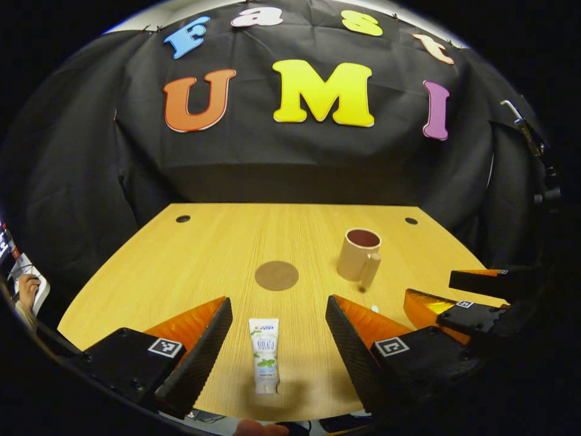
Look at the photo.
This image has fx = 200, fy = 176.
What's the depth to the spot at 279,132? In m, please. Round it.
Approximately 0.58 metres.
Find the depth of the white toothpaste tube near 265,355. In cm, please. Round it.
Somewhere near 19 centimetres.
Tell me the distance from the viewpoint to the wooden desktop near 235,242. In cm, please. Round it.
It's roughly 45 centimetres from the lens.
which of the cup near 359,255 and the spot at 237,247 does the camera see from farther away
The spot at 237,247, by depth.
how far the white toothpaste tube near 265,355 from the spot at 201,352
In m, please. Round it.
It comes to 0.17 metres.
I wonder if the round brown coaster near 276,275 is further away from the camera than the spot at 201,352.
yes
